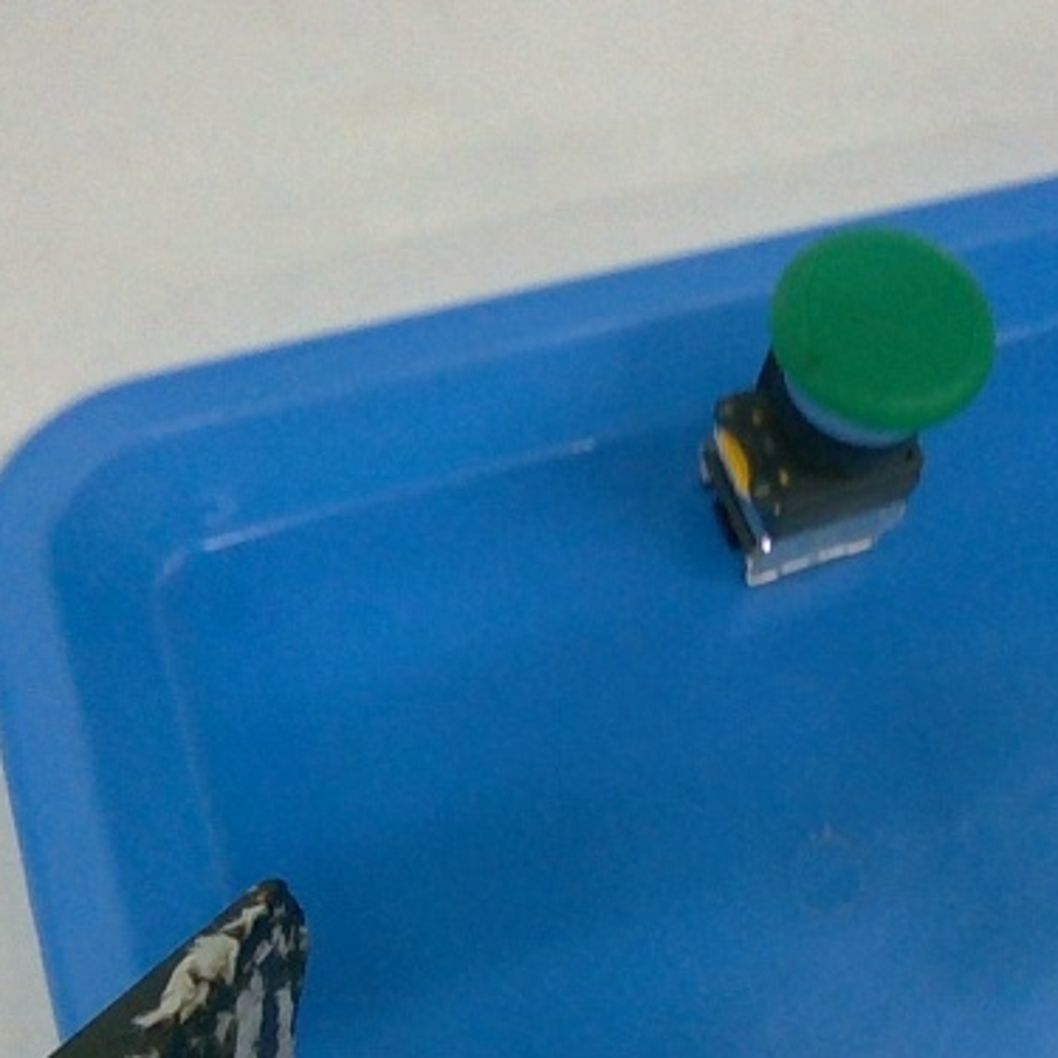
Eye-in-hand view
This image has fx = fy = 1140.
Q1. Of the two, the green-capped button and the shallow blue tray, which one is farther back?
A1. the shallow blue tray

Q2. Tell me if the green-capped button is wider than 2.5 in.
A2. no

